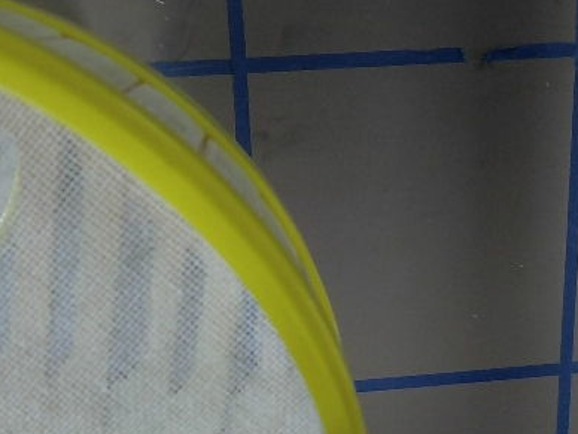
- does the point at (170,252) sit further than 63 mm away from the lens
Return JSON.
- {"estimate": true}
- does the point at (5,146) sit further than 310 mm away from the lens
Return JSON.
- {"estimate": false}
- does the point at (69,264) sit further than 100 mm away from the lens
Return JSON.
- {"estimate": true}
